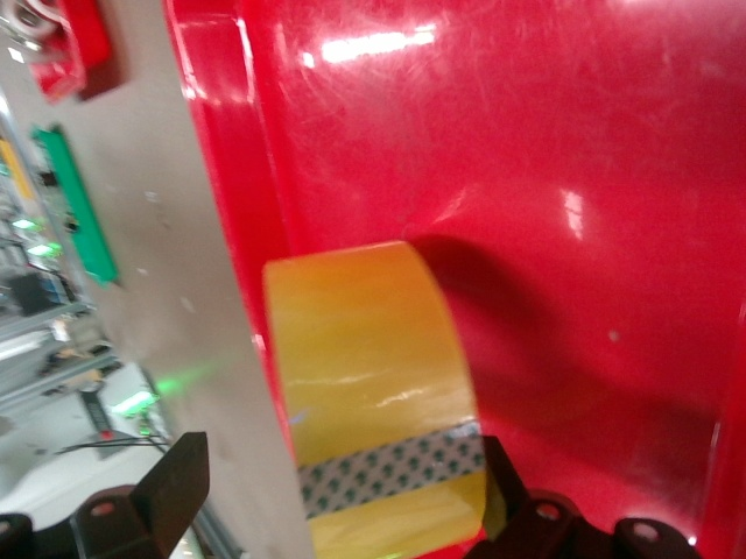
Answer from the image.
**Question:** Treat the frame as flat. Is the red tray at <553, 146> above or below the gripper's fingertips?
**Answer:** Above.

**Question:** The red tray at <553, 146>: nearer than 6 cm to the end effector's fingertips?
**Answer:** No.

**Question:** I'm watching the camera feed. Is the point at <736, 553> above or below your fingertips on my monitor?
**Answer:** Below.

